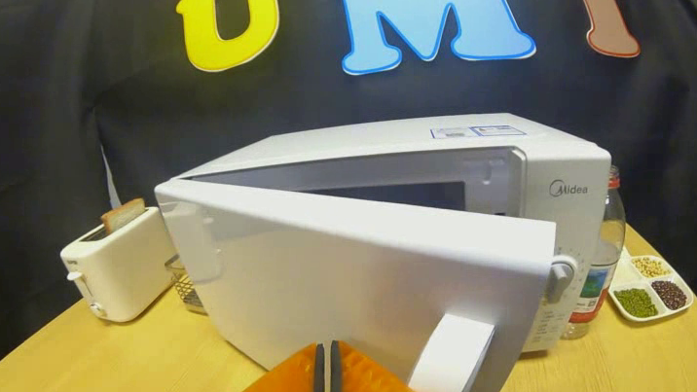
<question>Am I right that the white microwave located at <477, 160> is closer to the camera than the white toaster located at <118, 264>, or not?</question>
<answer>yes</answer>
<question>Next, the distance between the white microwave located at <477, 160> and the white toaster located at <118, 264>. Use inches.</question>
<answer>roughly 21.2 inches</answer>
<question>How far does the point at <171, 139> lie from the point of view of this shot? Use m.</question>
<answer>roughly 0.733 meters</answer>
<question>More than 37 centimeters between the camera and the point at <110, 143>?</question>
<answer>yes</answer>
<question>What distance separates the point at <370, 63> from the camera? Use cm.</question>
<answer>roughly 54.3 centimeters</answer>
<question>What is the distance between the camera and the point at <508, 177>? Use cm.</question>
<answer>roughly 20.2 centimeters</answer>
